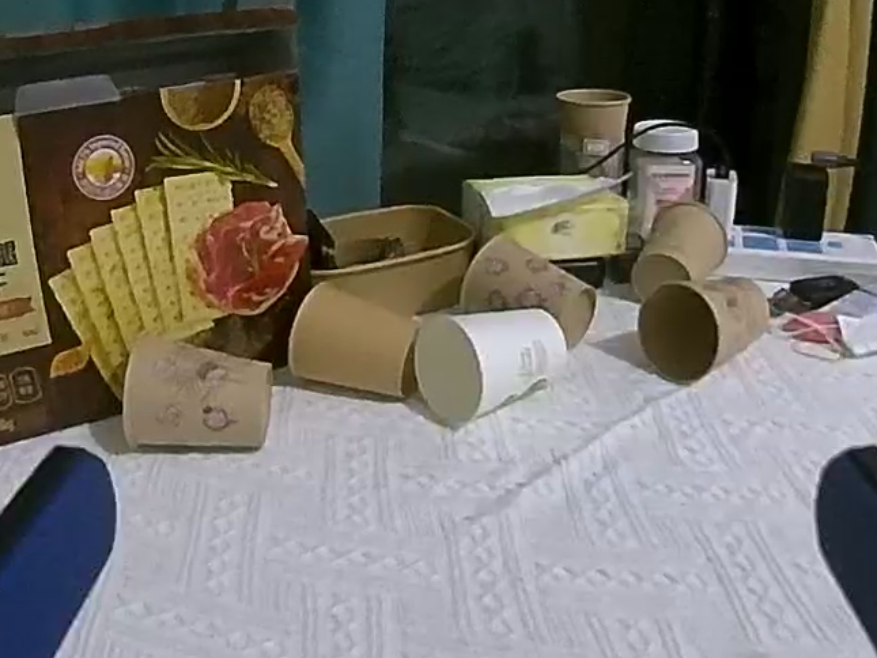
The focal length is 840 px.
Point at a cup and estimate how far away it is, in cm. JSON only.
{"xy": [475, 360], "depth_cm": 50.5}
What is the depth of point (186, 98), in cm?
51.0
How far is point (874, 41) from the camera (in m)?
1.136
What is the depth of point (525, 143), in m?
1.528
